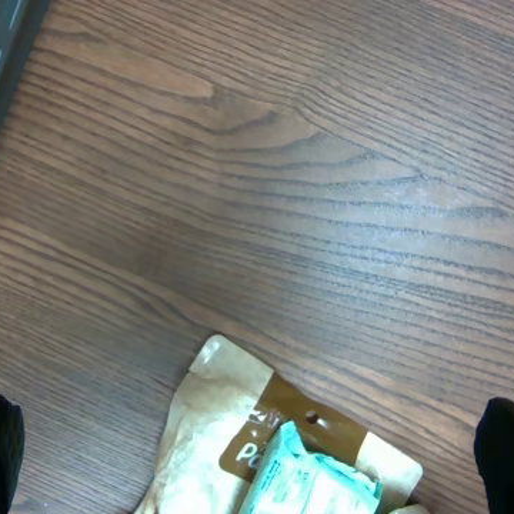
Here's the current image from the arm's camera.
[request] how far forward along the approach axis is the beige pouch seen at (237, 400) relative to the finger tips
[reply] 0.133 m
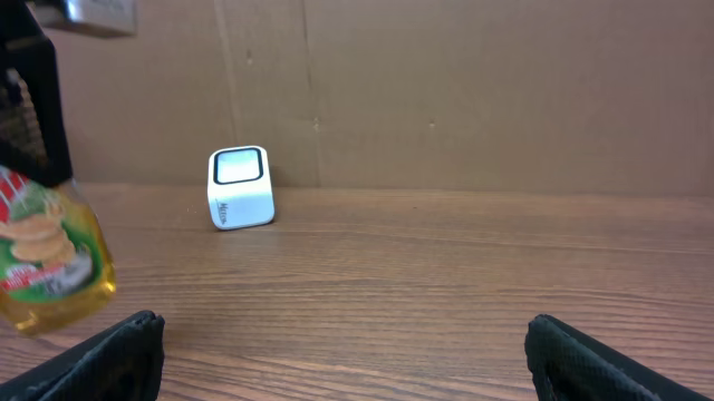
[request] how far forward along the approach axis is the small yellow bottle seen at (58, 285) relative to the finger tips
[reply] 0.107 m
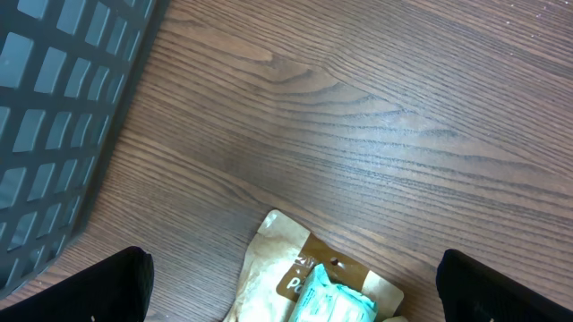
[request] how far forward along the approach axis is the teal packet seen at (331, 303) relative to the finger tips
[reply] 0.099 m
